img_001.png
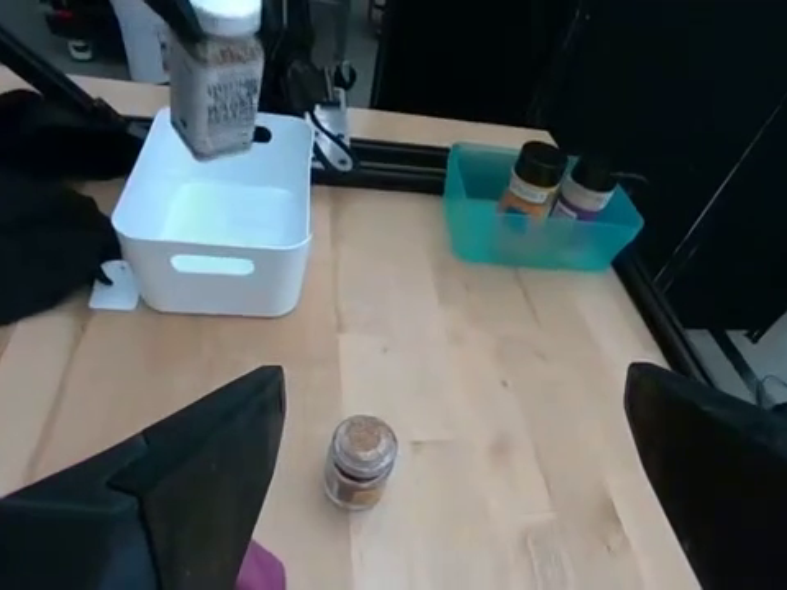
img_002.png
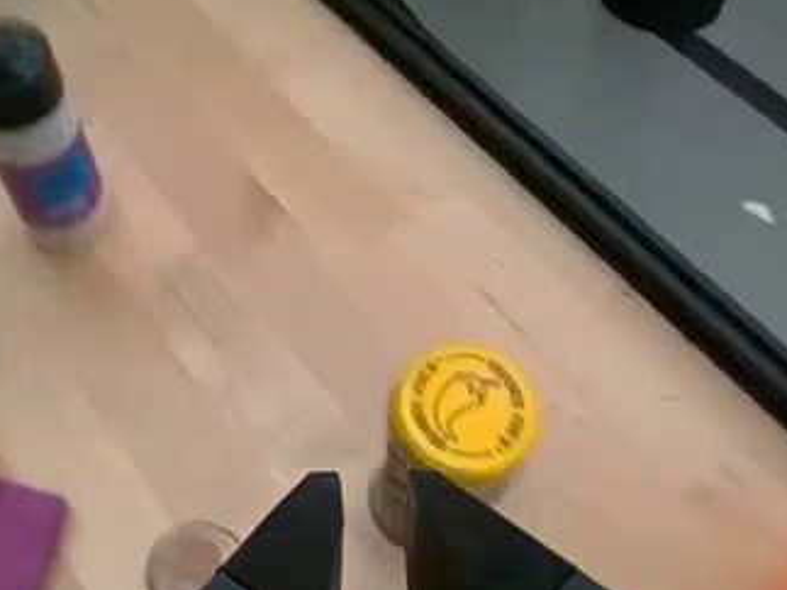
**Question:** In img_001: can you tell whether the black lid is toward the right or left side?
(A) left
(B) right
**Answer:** B

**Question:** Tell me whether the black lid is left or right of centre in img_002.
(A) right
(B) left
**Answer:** B

